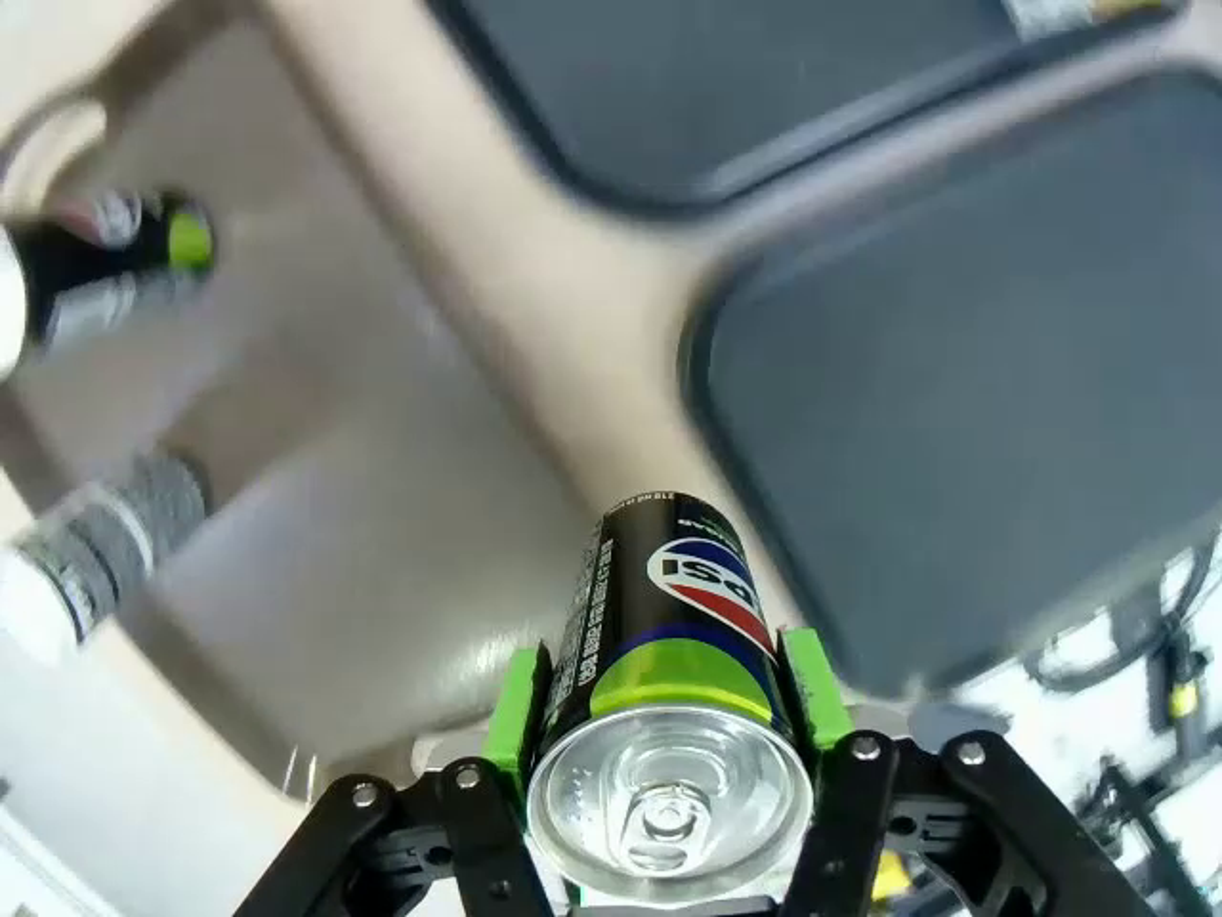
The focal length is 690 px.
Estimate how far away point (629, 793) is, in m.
0.104
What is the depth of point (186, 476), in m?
0.278
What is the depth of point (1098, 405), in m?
0.277
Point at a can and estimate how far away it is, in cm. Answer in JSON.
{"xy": [669, 793], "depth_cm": 10.1}
